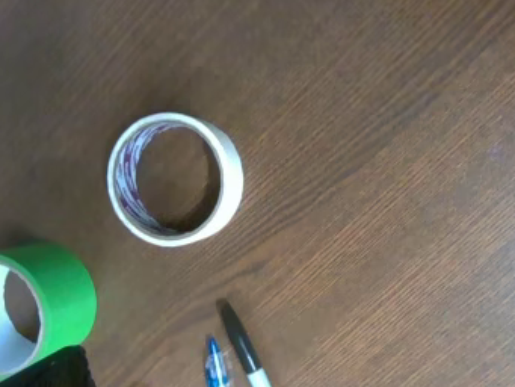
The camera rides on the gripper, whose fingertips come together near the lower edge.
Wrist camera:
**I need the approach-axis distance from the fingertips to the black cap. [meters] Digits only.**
0.20

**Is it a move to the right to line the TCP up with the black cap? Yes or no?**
No.

